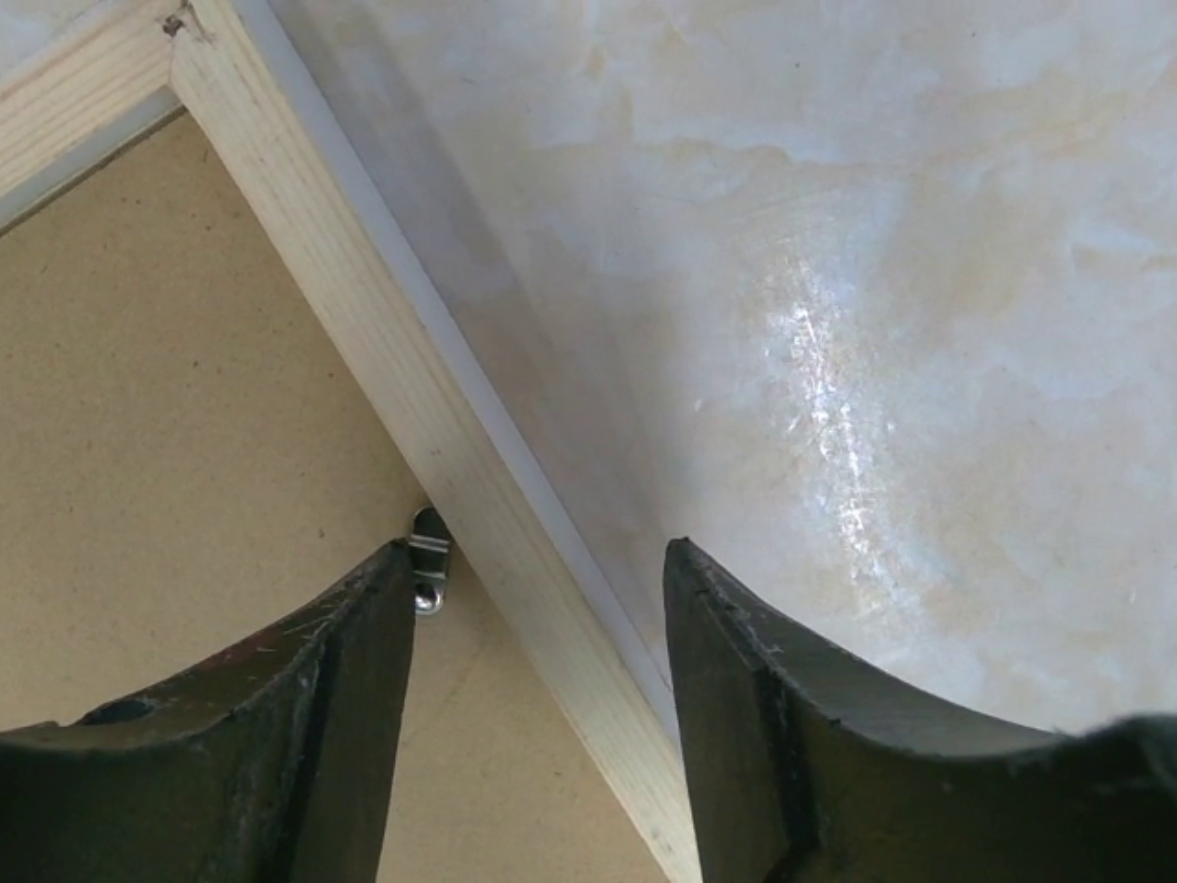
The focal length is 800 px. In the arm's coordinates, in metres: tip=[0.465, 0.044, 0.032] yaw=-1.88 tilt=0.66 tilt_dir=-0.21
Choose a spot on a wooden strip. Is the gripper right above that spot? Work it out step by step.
Wooden strip: at (249, 92)
Spot straight below the gripper: (540, 556)
Gap right in the image ~ -0.044 m
Gap up in the image ~ 0.078 m
Image right, in the arm's axes = (cos(yaw), sin(yaw)) = (cos(-1.88), sin(-1.88)) = (-0.304, -0.953)
Image up, in the arm's axes = (-sin(yaw), cos(yaw)) = (0.953, -0.304)
Move = gap right * image right + gap up * image up = -0.044 * (-0.304, -0.953) + 0.078 * (0.953, -0.304) = (0.088, 0.018) m
Target = tip + move = (0.465, 0.044) + (0.088, 0.018) = (0.553, 0.062) m
Length of the move = sqrt(0.088**2 + 0.018**2) = 0.090 m
Lined up (within 0.02 m)? 0.090 >= 0.02, so no
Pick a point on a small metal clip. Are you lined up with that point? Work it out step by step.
Small metal clip: at (427, 534)
Spot straight below the gripper: (540, 556)
Gap right in the image ~ -0.023 m
Gap up in the image ~ 0.002 m
Image right, in the arm's axes = (cos(yaw), sin(yaw)) = (cos(-1.88), sin(-1.88)) = (-0.304, -0.953)
Image up, in the arm's axes = (-sin(yaw), cos(yaw)) = (0.953, -0.304)
Move = gap right * image right + gap up * image up = -0.023 * (-0.304, -0.953) + 0.002 * (0.953, -0.304) = (0.009, 0.021) m
Target = tip + move = (0.465, 0.044) + (0.009, 0.021) = (0.474, 0.065) m
Length of the move = sqrt(0.009**2 + 0.021**2) = 0.023 m
Lined up (within 0.02 m)? 0.023 >= 0.02, so no
